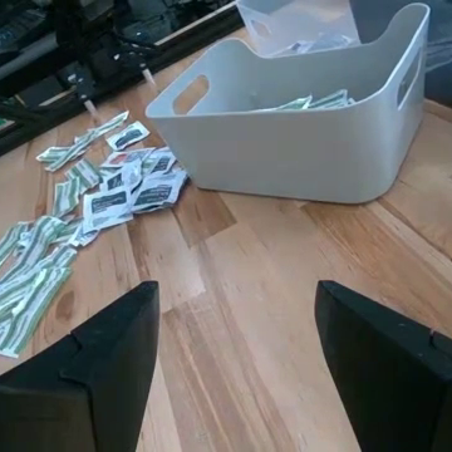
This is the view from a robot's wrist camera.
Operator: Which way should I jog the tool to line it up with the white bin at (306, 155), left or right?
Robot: right
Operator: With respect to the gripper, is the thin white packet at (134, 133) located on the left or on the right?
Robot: left
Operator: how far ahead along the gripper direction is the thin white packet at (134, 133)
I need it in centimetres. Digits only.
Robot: 43.6
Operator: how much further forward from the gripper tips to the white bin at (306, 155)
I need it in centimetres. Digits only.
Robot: 15.7
